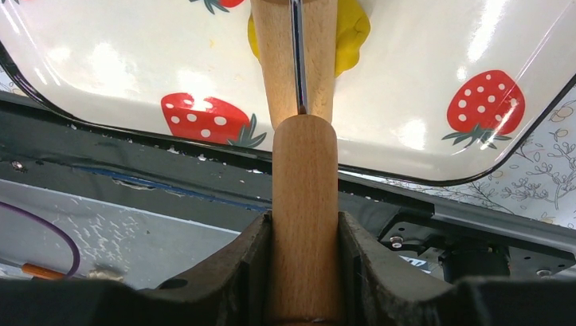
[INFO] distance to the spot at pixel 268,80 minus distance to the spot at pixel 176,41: -4.5 cm
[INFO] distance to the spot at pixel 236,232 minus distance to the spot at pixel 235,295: 33.4 cm
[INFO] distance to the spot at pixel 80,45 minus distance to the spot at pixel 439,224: -8.7 cm
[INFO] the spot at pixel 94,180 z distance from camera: 36.9 cm
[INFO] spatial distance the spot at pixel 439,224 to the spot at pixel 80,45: 32.7 cm
